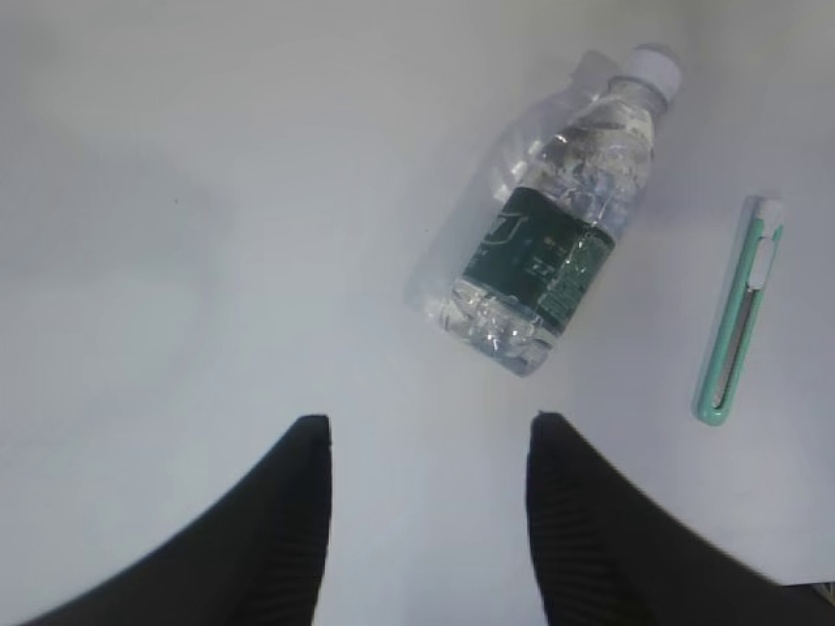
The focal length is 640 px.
Q: aim check on the bottle at (x=517, y=294), tolerance 3.2 centimeters
A: No
Q: How far in front of the end effector tip, along its axis, is the bottle at (x=517, y=294)? Tell me briefly.
A: 18.7 centimeters forward.
